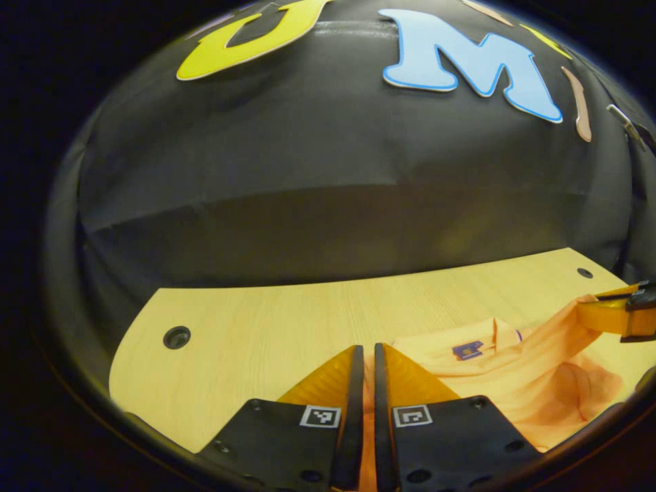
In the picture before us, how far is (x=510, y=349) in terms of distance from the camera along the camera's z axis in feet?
0.543

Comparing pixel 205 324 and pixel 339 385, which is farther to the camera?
pixel 205 324

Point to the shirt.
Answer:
(519, 383)

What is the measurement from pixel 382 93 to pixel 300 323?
41.5cm

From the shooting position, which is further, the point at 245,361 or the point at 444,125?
the point at 444,125

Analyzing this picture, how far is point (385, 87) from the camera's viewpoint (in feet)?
0.825

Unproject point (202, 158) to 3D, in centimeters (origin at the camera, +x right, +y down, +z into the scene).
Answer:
(-22.3, -16.5, 30.2)

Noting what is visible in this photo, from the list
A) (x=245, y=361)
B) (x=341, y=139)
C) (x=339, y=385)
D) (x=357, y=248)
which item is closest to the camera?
(x=339, y=385)

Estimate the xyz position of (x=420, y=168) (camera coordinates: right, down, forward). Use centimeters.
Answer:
(14.1, -14.2, 30.3)

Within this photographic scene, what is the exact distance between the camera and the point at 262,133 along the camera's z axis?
0.289 meters

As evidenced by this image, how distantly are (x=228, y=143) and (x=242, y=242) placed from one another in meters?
0.191

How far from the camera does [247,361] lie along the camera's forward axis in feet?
0.746

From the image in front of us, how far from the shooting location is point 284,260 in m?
0.373

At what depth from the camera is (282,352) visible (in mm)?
241

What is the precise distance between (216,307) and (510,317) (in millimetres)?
476

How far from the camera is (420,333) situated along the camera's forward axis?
0.246m

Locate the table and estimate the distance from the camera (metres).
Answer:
(260, 321), 0.299 metres

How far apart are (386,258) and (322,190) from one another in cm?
17.2

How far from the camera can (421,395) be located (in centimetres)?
7.0
